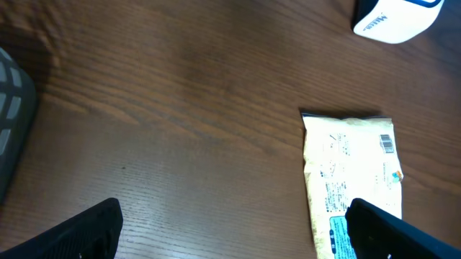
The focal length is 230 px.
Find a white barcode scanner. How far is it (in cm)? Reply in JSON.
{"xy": [392, 20], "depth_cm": 30.3}
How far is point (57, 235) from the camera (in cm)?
6.4
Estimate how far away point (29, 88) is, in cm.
23.9
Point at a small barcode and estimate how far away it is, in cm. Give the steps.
Pixel: (386, 140)
Opposite edges: (384, 134), (389, 152)
Apparent size = √((389 - 384)² + (152 - 134)²) = 19 px
Real size ≈ 2.4 cm
Distance = focal length × real size / apparent size = 230 × 2.4 / 19 = 29.1 cm
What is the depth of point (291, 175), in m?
0.322
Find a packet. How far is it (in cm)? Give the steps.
Pixel: (353, 170)
Opposite edges: (306, 186), (400, 184)
Apparent size = √((400 - 306)² + (186 - 184)²) = 94 px
Real size ≈ 11.6 cm
Distance = focal length × real size / apparent size = 230 × 11.6 / 94 = 28.4 cm
